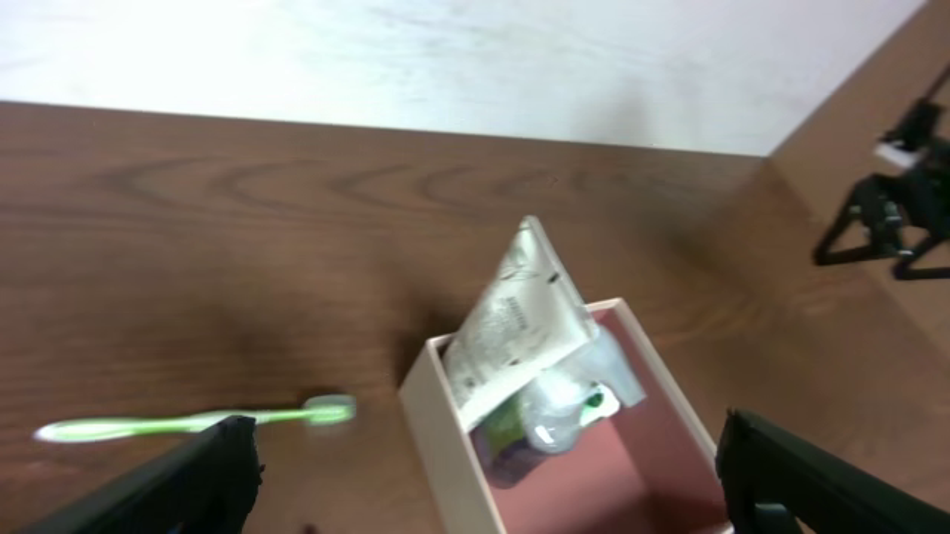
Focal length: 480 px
- Determine whether the toothbrush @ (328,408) is positioned to the right of the gripper in the frame. (Y/N)
- N.
- How far to go forward till I'm level with the toothbrush?
- 0.200 m.
